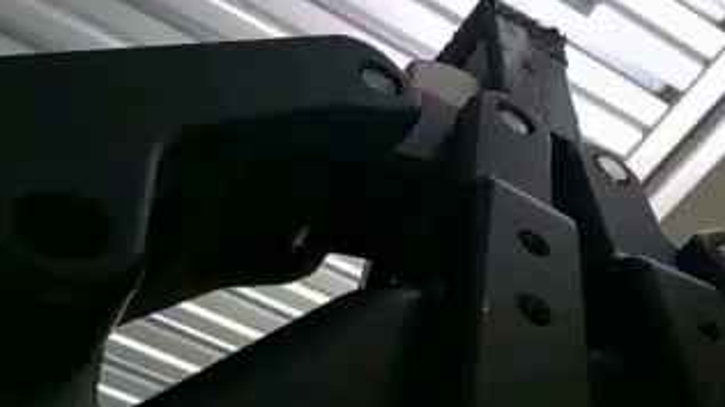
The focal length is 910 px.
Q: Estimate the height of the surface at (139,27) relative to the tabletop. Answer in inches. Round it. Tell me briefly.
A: It's 0 inches up.
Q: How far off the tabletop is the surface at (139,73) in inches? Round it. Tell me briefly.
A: It's 10 inches up.
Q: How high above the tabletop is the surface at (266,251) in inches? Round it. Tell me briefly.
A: It's 10 inches up.
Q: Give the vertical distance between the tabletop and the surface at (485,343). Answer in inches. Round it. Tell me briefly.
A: Its height is 11 inches.
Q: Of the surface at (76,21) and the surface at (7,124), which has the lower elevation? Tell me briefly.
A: The surface at (76,21) is lower.
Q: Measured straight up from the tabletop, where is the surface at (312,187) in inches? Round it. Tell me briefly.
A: It's 9 inches up.
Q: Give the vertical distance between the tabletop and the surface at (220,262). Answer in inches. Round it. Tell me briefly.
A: It's 10 inches up.
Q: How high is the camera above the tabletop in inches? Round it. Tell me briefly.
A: The camera is at 13 inches.
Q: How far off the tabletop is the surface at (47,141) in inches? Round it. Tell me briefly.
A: Its height is 10 inches.
